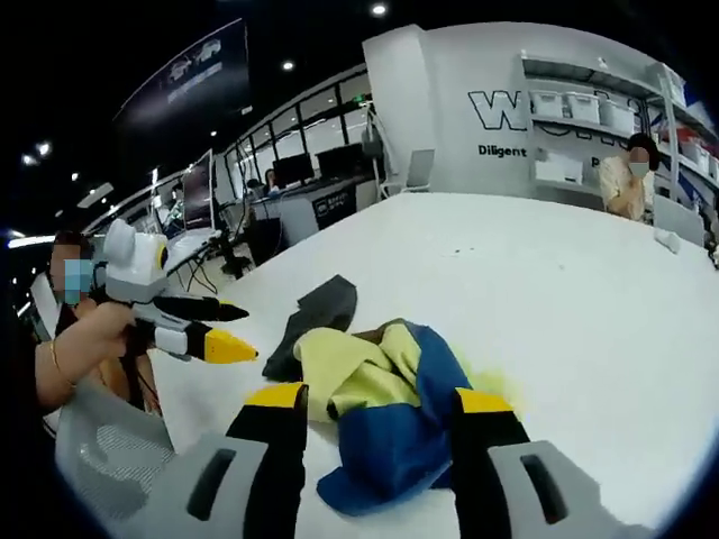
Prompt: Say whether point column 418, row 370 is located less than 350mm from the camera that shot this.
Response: Yes

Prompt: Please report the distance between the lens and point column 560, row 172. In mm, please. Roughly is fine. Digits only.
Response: 1351

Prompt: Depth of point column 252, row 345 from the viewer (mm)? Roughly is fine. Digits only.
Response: 333

